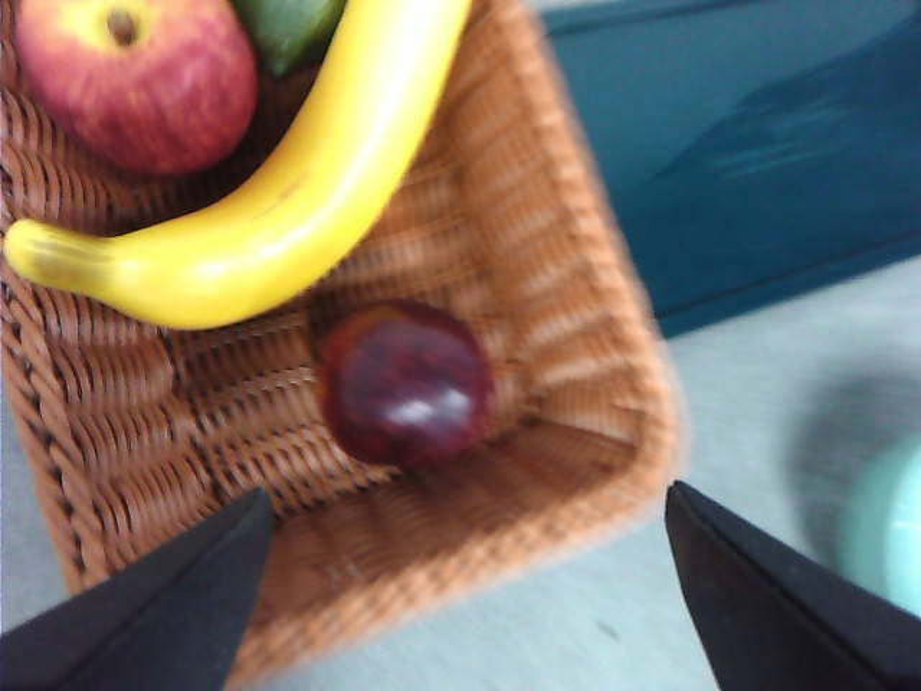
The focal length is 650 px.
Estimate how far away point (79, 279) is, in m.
0.186
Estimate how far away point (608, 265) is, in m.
0.231
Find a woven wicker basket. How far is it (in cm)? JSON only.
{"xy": [576, 288], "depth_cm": 24.2}
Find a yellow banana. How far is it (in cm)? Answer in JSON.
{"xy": [289, 189], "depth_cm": 22.3}
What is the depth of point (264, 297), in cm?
22.3
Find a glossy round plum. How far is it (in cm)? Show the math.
Position in the image: (405, 383)
Opposite edges: (320, 393), (491, 372)
Apparent size = √((491 - 320)² + (393 - 372)²) = 172 px
Physical size ≈ 5.7 cm
Depth = focal length · physical size / apparent size = 650 · 5.7 / 172 = 21.5 cm
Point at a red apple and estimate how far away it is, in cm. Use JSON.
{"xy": [137, 74], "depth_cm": 19.6}
